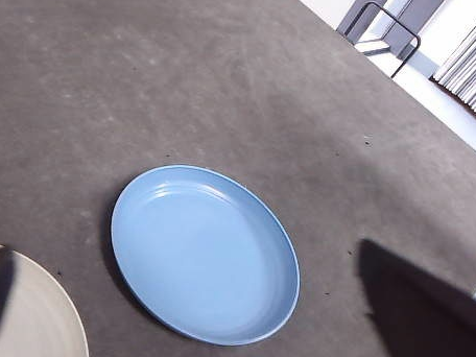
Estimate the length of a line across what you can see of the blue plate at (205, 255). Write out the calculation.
Real size ≈ 19.9 cm
Edges: (131, 181), (278, 328)
Size in the image = √((278 - 131)² + (328 - 181)²) = 208 px
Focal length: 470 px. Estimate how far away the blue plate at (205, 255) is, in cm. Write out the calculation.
Distance from the camera = focal length × real size / size in the image = 470 × 19.9 / 208 = 45.0 cm
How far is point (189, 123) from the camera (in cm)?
63.9
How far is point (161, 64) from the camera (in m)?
0.715
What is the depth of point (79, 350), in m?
0.360
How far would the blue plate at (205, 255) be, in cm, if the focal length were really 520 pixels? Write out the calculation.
Distance from the camera = focal length × real size / size in the image = 520 × 19.9 / 208 = 49.8 cm
